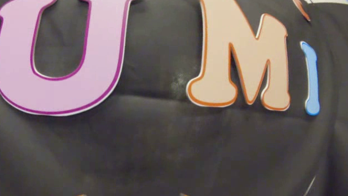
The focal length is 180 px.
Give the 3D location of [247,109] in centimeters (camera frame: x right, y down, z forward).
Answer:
(15.7, 2.0, 36.2)

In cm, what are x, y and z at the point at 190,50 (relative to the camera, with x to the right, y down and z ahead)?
(3.3, -9.9, 32.1)

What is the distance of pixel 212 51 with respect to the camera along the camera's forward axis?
0.32 metres

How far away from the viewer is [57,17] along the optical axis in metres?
0.26

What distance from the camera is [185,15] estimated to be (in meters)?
0.32

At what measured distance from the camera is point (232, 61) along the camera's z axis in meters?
0.34

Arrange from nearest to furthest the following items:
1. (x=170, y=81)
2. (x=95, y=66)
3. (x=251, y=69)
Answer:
(x=95, y=66), (x=170, y=81), (x=251, y=69)

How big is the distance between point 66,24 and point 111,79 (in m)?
0.15

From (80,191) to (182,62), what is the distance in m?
0.34

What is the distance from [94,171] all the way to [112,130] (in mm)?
100

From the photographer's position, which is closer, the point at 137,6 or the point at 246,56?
the point at 137,6

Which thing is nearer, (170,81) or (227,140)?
(170,81)

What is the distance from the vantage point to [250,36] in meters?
0.35

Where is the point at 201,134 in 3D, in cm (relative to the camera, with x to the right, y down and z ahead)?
(5.3, 7.5, 33.3)

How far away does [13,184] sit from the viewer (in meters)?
0.23

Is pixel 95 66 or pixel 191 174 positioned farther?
pixel 191 174

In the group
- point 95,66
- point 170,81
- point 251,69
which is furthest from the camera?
point 251,69

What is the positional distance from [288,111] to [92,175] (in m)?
0.49

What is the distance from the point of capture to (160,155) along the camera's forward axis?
0.31 metres

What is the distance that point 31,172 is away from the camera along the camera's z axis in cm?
24.2

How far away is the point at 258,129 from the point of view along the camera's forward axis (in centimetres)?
37.6

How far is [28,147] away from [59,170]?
0.08 m

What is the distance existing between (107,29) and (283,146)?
50.8cm
